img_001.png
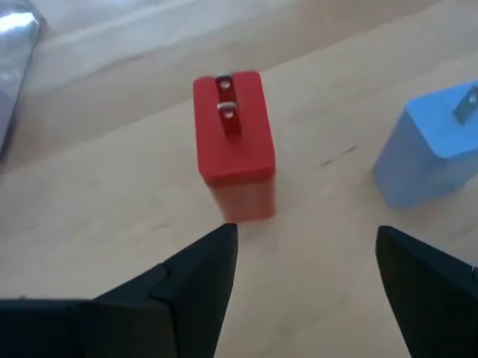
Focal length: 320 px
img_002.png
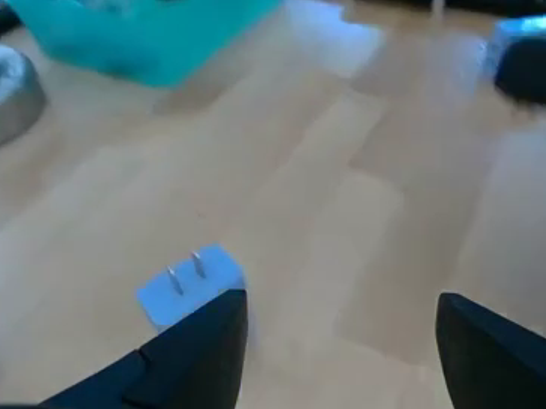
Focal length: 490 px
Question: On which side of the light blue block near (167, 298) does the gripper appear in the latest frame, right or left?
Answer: Right.

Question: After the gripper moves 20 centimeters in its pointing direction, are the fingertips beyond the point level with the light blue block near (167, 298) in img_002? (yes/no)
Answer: Yes.

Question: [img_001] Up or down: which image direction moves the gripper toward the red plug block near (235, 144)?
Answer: Up.

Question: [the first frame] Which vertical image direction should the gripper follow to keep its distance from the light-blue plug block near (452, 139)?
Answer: Down.

